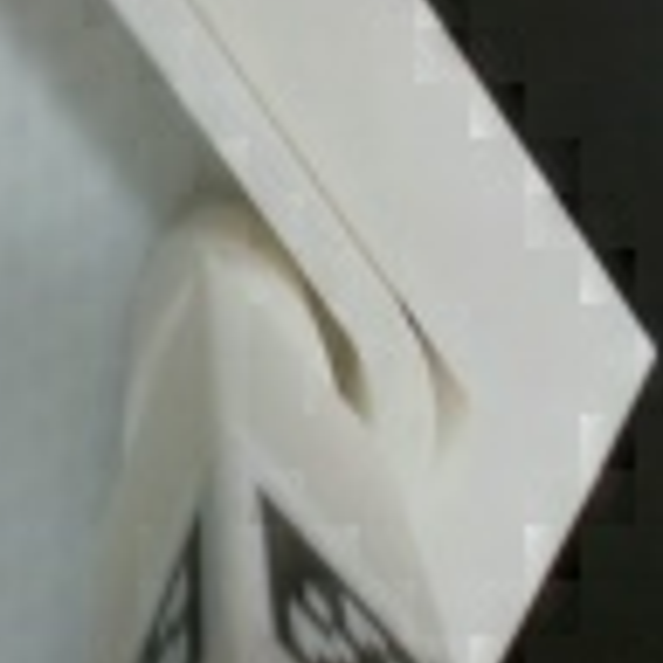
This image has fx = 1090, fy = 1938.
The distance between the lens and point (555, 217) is 6.7 in.
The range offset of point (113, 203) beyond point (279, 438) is 2.3 in.
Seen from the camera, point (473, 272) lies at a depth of 6.6 in.
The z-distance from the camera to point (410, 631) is 4.6 in.
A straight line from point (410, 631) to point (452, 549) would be 2.3 in long.
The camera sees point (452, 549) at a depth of 6.9 in.
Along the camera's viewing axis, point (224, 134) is 6.2 in out.
